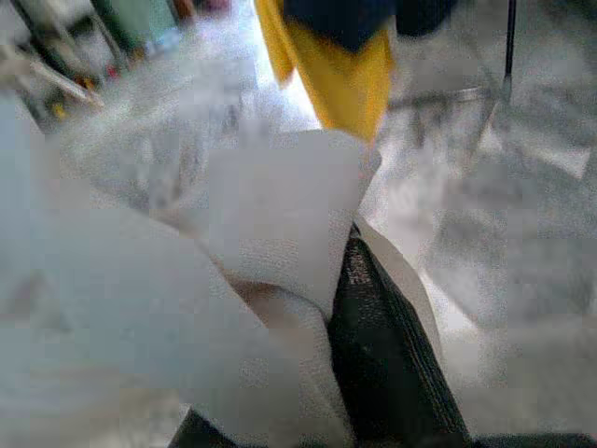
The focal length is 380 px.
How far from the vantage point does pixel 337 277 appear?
0.064m

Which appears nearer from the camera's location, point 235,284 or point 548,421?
point 235,284

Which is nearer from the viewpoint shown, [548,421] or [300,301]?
[300,301]

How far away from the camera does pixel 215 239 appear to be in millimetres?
68

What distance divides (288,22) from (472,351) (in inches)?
25.90

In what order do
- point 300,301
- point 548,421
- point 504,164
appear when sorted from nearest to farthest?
point 300,301, point 548,421, point 504,164

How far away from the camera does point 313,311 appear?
6.1 centimetres

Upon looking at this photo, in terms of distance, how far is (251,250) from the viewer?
64 mm

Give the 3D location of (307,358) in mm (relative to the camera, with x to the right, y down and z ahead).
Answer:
(1, 22, 59)

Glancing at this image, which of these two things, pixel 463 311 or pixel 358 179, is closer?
pixel 358 179

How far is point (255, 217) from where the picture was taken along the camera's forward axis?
69 mm

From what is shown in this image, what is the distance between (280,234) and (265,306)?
1.2 cm

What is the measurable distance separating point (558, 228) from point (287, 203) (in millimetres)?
937

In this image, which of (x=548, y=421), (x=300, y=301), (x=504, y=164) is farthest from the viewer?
(x=504, y=164)

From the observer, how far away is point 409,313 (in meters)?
0.064

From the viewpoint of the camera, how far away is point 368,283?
63mm

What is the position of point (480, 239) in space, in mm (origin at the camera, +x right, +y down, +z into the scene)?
(407, 43, 843)

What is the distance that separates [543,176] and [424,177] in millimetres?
271

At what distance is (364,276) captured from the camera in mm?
64

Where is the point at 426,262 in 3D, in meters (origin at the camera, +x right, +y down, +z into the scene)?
(0.285, 0.095, 0.842)

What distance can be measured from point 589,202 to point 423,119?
1.622ft

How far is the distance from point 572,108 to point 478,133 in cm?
24.3

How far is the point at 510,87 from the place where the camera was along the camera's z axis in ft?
3.757
